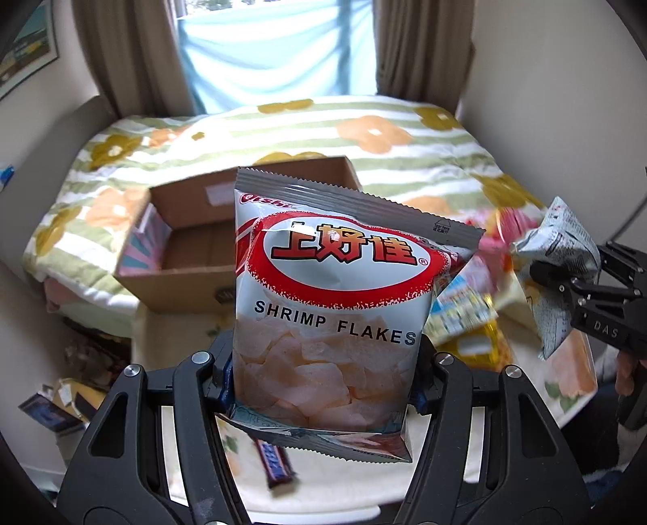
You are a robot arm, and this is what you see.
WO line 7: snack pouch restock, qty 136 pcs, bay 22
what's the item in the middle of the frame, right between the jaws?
a bag of shrimp flakes
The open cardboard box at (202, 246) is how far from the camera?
36.1 cm
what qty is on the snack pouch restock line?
The restock quantity is 136 pcs.
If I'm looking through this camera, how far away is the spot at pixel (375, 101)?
104.7 cm
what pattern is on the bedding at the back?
stripes with big flowers
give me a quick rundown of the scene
A black gripper is holding a snack bag up in a bedroom, above a table with a pale cloth. Behind it are an open cardboard box, a bed and a curtained window. On the right, a second black gripper holds a silvery packet near some other colorful packages.
